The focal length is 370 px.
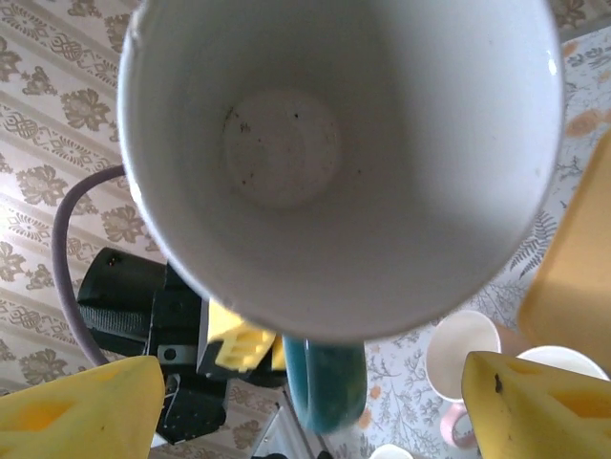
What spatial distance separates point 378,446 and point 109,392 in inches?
19.87

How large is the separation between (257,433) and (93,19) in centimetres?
81.8

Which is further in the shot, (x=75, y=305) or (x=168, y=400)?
(x=168, y=400)

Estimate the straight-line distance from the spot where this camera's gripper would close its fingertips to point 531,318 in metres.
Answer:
0.380

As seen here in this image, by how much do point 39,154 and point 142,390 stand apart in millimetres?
662

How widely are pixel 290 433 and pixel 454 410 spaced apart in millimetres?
445

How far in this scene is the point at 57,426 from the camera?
0.199ft

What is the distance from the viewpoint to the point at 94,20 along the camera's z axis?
58.7 cm

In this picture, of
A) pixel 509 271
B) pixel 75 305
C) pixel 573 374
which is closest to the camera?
pixel 573 374

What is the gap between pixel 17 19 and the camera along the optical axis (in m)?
0.558

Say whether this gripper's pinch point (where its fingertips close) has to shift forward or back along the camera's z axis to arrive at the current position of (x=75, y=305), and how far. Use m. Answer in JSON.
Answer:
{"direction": "forward", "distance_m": 0.125}

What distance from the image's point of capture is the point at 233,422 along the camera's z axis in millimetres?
755

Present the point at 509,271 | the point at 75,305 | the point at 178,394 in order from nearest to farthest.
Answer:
1. the point at 75,305
2. the point at 178,394
3. the point at 509,271

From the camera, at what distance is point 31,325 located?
622 millimetres

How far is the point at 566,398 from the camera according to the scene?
70 mm

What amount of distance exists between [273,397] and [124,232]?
0.443 metres

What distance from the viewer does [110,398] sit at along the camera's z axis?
7.1 cm

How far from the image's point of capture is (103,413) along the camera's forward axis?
6.8 centimetres

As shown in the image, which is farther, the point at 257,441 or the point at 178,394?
the point at 257,441

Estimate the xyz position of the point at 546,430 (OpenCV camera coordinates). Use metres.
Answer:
(0.041, 0.034, 0.063)

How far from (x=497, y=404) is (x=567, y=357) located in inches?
9.10

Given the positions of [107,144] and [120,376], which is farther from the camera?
[107,144]

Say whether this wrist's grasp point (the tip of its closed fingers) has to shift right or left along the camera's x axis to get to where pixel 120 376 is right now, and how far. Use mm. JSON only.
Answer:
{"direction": "left", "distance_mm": 41}

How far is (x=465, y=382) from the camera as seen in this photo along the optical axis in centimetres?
9.3

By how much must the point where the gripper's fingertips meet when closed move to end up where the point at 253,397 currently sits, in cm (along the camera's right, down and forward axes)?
(-11.4, 30.8, 66.7)

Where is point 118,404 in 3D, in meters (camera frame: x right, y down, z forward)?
(-0.038, 0.035, 0.073)

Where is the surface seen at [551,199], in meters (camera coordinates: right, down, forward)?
(0.291, -0.036, 0.442)
